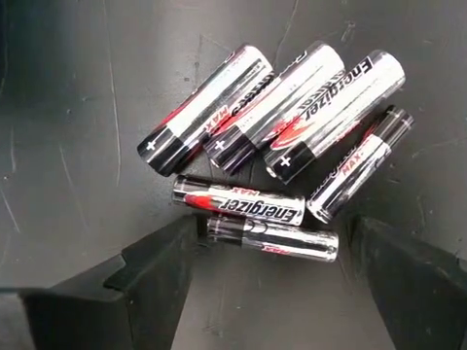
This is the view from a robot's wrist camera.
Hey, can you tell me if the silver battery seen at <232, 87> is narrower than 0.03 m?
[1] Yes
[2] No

[1] Yes

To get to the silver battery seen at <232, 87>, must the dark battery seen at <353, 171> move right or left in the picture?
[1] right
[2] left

[2] left

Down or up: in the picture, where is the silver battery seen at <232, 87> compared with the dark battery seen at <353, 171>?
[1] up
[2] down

[1] up

